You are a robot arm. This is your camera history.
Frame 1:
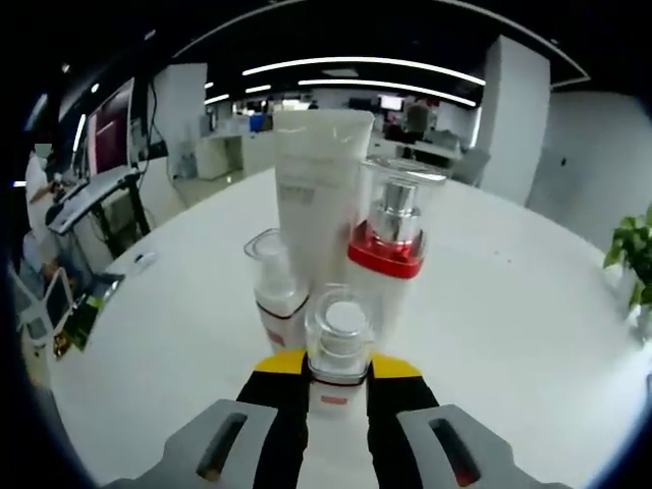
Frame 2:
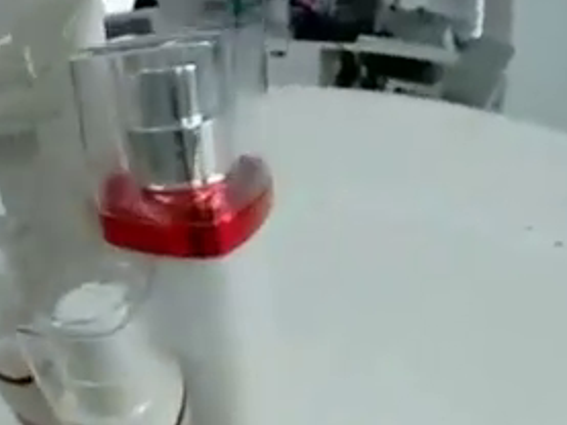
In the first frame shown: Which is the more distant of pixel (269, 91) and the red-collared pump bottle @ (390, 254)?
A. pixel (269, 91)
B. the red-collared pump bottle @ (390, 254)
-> A
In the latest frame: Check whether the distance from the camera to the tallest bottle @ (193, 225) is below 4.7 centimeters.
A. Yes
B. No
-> B
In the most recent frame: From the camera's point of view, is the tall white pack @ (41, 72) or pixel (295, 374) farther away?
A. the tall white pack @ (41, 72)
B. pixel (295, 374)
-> B
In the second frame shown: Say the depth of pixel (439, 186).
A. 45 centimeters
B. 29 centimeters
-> A
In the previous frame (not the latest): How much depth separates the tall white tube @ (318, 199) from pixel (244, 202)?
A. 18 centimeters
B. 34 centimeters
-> B
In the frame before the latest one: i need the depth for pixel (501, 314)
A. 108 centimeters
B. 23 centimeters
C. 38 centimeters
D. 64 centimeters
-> B
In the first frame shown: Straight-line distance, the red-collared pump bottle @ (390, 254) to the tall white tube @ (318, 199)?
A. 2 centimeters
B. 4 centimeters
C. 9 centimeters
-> B
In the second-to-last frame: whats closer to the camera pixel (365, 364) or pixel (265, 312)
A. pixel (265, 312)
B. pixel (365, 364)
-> B
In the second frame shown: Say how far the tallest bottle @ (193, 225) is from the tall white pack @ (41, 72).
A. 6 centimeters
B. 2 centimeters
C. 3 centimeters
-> A
